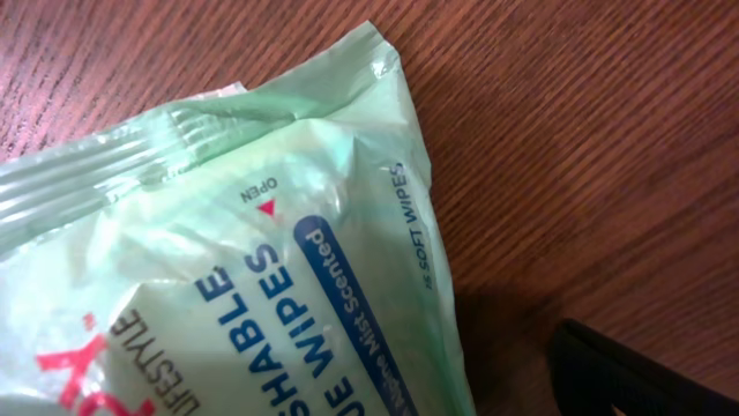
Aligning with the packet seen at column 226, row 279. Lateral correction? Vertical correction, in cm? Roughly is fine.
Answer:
left: 2 centimeters and up: 5 centimeters
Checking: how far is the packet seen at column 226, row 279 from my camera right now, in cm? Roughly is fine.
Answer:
4 centimeters
